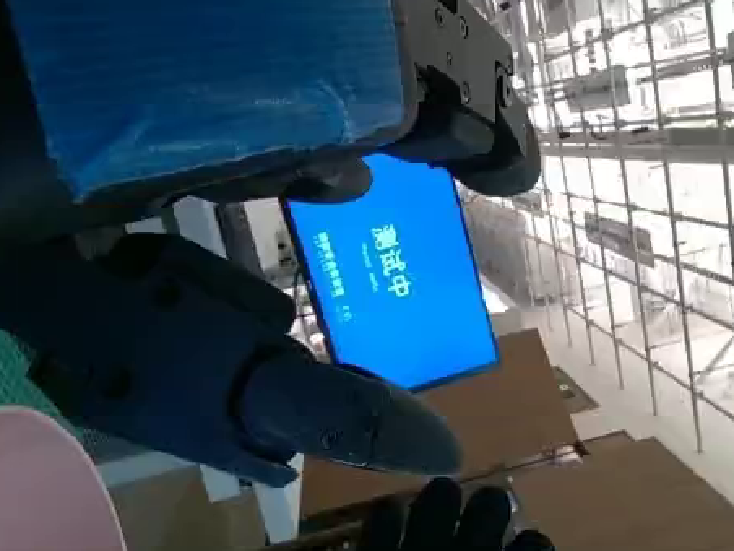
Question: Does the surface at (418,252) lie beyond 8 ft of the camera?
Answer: no

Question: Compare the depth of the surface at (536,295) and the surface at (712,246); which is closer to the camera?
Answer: surface at (712,246)

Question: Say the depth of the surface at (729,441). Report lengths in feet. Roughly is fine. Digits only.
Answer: 11

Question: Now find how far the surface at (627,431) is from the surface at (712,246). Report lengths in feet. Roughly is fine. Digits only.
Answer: 4

